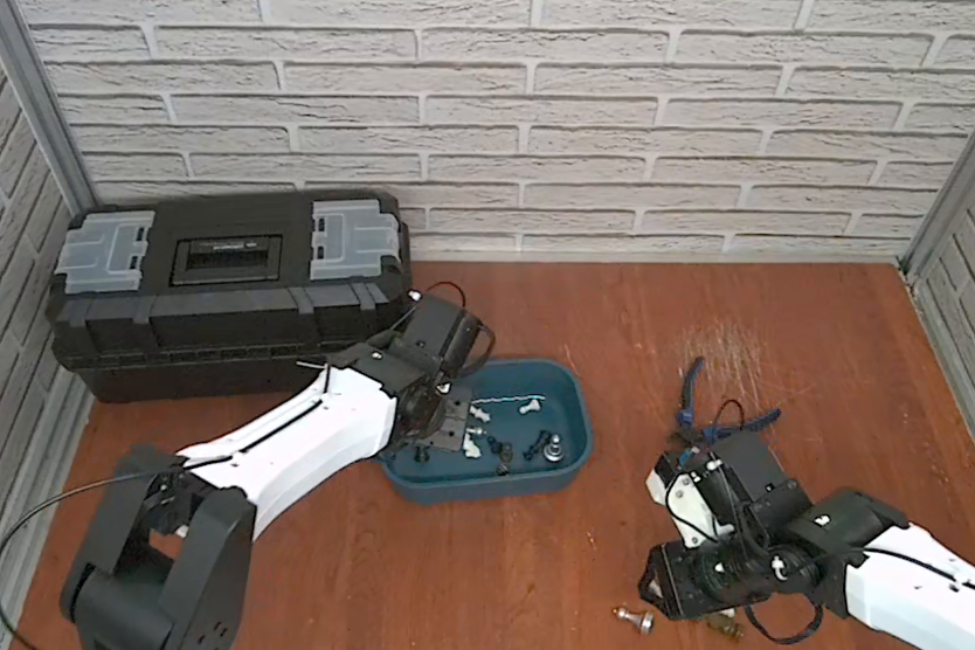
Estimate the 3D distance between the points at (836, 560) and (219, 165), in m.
0.914
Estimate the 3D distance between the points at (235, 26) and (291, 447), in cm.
63.2
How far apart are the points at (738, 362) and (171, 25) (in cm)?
81.8
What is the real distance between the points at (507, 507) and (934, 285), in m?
0.746
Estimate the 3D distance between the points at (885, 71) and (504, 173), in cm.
48.9
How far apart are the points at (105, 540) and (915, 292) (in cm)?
118.4
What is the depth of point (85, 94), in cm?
106.2
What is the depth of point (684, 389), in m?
1.084
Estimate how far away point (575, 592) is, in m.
0.919
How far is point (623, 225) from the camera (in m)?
1.235
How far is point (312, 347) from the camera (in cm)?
98.4
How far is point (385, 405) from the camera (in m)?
0.644
